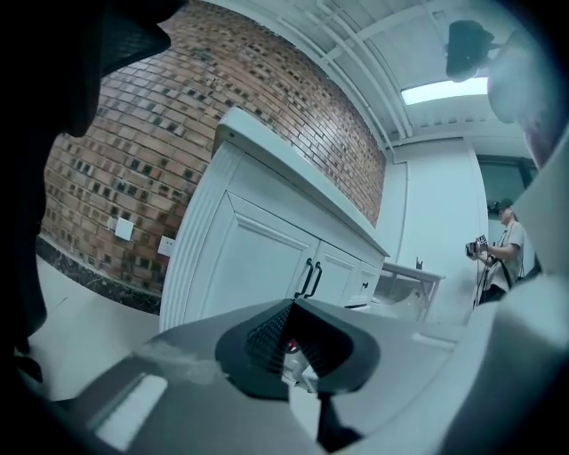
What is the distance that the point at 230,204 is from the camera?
0.246m

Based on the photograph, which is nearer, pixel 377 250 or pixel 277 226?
pixel 277 226

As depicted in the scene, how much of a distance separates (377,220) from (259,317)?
2.046m

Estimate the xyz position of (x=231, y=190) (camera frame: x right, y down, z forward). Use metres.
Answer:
(-0.111, -0.075, 0.245)

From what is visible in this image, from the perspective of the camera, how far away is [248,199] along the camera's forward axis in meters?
0.266

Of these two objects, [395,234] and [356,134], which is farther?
[395,234]

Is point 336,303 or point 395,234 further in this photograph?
point 395,234

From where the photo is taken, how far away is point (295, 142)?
33.48 inches

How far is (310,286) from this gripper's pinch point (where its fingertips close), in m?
0.307

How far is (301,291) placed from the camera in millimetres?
360

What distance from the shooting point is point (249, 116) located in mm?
202

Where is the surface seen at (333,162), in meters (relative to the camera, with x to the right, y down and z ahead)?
(0.397, -0.589, 1.080)

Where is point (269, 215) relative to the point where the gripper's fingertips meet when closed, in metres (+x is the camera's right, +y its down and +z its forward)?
(-0.050, -0.083, 0.187)

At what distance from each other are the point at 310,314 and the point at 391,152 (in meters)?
2.804

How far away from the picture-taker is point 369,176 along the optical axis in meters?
1.472

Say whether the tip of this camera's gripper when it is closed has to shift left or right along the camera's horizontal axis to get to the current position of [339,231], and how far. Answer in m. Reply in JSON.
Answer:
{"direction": "right", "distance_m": 0.164}

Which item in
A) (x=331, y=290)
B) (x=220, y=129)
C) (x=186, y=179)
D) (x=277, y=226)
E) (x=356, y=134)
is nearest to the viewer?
(x=220, y=129)

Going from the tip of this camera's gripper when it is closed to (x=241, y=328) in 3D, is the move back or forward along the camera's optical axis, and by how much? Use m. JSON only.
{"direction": "back", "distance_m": 0.049}

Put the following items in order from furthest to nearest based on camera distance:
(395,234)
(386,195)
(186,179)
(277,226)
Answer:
(386,195) > (395,234) > (186,179) > (277,226)

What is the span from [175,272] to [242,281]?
13.7cm

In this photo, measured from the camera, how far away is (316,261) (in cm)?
39.5

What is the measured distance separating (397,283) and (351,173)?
127.6 centimetres

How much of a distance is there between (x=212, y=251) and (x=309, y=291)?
0.296 meters

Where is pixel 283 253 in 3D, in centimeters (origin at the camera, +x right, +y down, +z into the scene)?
(-1.4, 6.2, 33.3)

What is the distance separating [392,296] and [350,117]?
1.992 m

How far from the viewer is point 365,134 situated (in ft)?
4.645

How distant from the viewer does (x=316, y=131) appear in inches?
37.17
